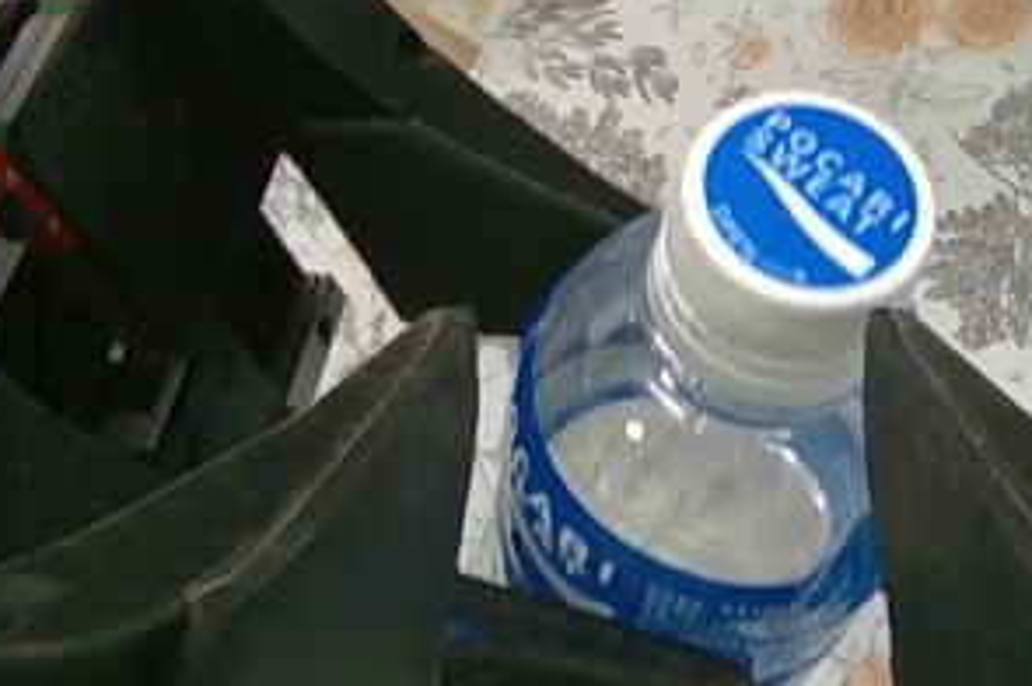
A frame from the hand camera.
Query: Would the gripper, opening to 1 cm, be too small for the white cap at x=799, y=225?
Result: Yes.
Query: left or right: which way must the white cap at x=799, y=225 shift to be centred horizontally in the frame?
Result: Left.
